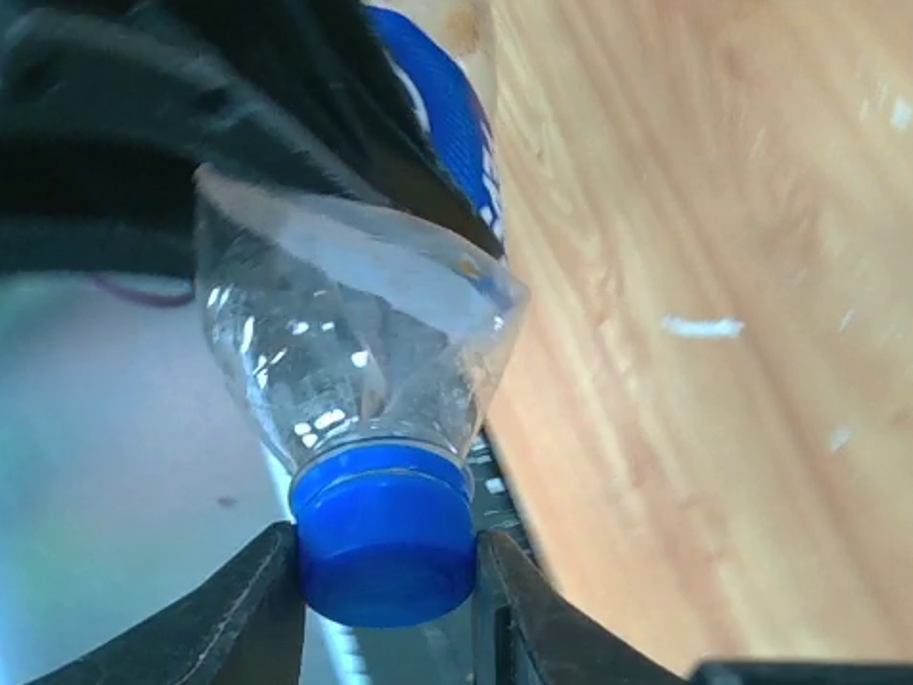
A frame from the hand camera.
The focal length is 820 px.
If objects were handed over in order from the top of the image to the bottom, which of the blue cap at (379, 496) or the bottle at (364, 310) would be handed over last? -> the blue cap
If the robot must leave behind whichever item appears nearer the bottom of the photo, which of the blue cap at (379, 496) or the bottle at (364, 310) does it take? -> the bottle
